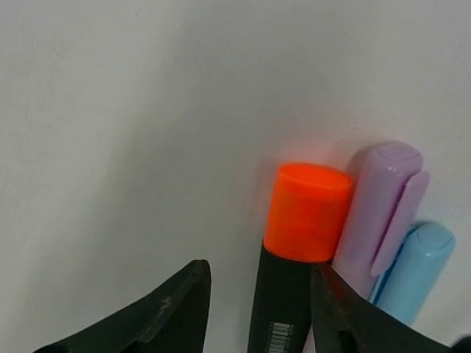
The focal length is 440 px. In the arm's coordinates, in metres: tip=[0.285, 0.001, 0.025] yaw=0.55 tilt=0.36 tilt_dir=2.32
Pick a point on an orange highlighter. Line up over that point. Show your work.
Orange highlighter: pixel (289, 272)
Spot straight below the gripper: (261, 250)
Gap right in the image ≈ 0.011 m
Gap up in the image ≈ -0.008 m
Image right, in the arm's axes = (cos(yaw), sin(yaw)) = (cos(0.55), sin(0.55)) = (0.853, 0.523)
Image up, in the arm's axes = (-sin(yaw), cos(yaw)) = (-0.523, 0.853)
Move = gap right × image right + gap up × image up = 0.011 × (0.853, 0.523) + (-0.008) × (-0.523, 0.853) = (0.014, -0.001) m
Goal = tip + move = (0.285, 0.001) + (0.014, -0.001) = (0.299, 0.000) m
Length of the move = √(0.014² + (-0.001)²) = 0.014 m
Lined up already (within 0.02 m)? 0.014 < 0.02, so yes
